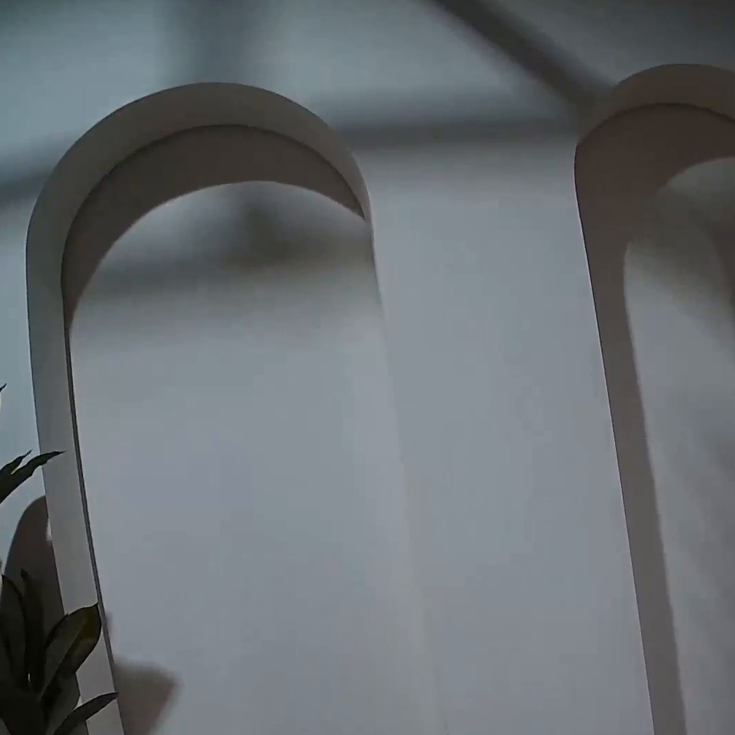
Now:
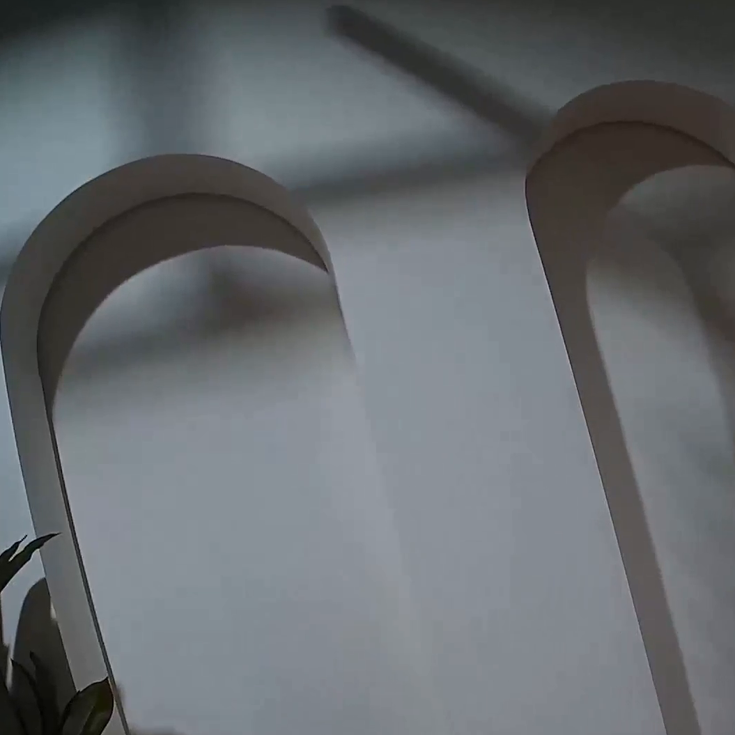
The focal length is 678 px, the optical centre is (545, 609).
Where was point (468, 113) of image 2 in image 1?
[526, 76]
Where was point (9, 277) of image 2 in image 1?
[42, 190]
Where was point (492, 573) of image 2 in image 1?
[497, 543]
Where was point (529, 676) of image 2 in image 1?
[522, 651]
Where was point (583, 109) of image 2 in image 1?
[642, 87]
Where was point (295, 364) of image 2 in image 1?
[321, 309]
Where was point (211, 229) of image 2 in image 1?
[252, 163]
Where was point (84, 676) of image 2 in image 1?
[74, 599]
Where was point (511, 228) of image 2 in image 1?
[556, 196]
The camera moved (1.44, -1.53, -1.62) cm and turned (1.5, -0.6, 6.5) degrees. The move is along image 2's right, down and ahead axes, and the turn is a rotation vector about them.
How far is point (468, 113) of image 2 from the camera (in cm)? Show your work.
In image 1: (526, 76)
Lens distortion: too large to triangulate
Estimated depth ≈ 159.2 cm
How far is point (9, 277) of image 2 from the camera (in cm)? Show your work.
In image 1: (42, 190)
Lens distortion: too large to triangulate
Estimated depth ≈ 137.7 cm
